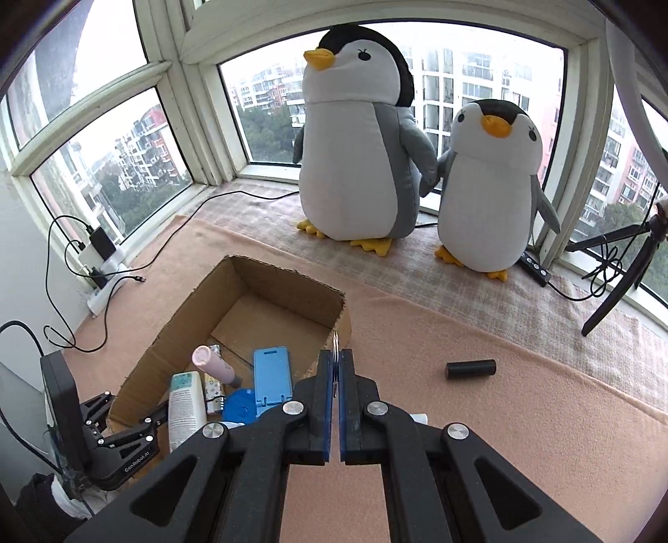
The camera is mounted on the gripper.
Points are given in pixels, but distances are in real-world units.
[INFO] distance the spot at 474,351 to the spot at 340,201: 23.9 centimetres.
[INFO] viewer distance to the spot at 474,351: 23.9 centimetres.
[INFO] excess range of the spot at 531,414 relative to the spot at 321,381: 8.7 centimetres.
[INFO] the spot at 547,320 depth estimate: 24.1 centimetres.
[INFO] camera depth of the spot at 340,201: 31.5 centimetres.
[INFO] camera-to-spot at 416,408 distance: 21.5 centimetres.
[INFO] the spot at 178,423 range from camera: 19.2 centimetres.
